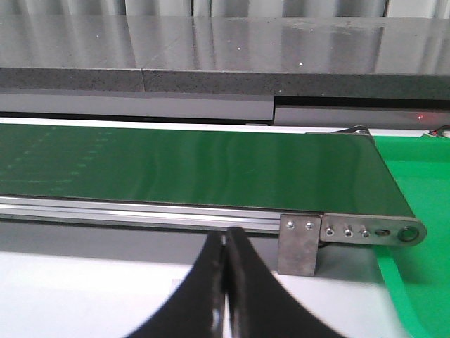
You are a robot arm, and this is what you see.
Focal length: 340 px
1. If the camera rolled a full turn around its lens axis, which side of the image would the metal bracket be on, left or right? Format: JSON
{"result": "right"}
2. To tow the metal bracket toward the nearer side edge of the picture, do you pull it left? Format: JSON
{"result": "no"}
